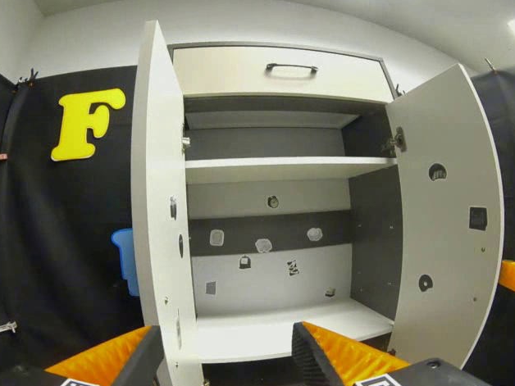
- How much distance lies between the surface at (x=85, y=255) and the surface at (x=54, y=56), point to point in millimetres?
- Roughly 1001 mm
- How much distance lies between the surface at (x=278, y=282) and the surface at (x=368, y=266), point to point in millimetres?
- Roughly 259 mm
- How much distance lies between the surface at (x=123, y=224) and the surface at (x=72, y=168), point to point in millimetres?
- Roughly 294 mm
- Find out if the surface at (x=72, y=168) is farther than 1100 mm from the camera
True or false?
- False
- The surface at (x=278, y=282) is how far from the camera in millimetres?
- Roughly 708 mm
- The surface at (x=85, y=255) or the surface at (x=173, y=46), which one's closer?
- The surface at (x=173, y=46)
- So how far away from us is the surface at (x=54, y=56) in this picture in millimetres?
- Roughly 746 mm
- Depth to the surface at (x=123, y=224), please. In millimetres, please.
- Roughly 736 mm
